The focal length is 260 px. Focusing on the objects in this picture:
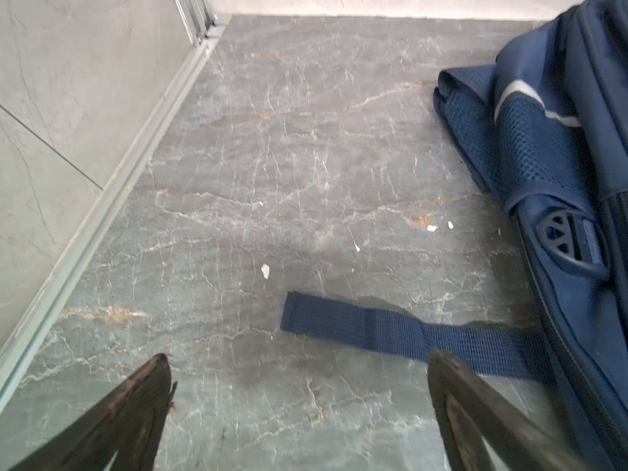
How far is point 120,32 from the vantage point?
283 mm

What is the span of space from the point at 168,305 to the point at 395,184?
7.89 inches

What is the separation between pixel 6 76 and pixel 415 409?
1.266ft

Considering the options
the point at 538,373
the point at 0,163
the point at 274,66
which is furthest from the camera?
the point at 274,66

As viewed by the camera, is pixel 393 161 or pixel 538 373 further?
pixel 393 161

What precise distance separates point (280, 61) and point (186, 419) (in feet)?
1.111

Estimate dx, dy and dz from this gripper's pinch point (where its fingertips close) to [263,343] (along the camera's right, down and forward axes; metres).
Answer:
(-0.029, 0.020, 0.083)

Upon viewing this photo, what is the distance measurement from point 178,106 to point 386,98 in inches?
9.17

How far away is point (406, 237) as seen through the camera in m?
0.204

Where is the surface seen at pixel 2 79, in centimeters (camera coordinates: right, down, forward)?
(-25.8, -12.0, 20.1)

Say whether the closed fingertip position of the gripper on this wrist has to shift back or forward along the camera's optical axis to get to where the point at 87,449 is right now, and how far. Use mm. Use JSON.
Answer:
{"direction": "back", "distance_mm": 43}

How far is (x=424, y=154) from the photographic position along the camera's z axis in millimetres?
235

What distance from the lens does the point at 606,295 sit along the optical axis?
0.139m

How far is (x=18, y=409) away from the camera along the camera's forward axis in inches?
6.68

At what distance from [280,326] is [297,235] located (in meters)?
0.065

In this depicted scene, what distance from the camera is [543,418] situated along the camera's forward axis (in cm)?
15.5

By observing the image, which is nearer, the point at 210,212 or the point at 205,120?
the point at 210,212

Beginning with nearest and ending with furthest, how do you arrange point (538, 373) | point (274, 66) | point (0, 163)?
point (538, 373), point (0, 163), point (274, 66)

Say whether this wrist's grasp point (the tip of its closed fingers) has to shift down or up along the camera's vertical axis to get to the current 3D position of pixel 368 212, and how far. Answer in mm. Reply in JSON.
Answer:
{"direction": "up", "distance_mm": 65}

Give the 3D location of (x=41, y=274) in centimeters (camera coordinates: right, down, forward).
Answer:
(-24.5, 3.3, 22.6)

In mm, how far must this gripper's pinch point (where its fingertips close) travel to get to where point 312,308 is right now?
88

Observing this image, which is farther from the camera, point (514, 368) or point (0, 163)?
point (0, 163)

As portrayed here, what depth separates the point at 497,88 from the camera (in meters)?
0.197

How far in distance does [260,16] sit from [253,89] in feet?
0.509

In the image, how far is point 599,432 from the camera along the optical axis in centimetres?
12.3

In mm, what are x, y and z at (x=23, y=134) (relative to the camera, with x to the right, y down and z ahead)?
(-260, -84, 220)

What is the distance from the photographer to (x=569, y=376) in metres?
0.131
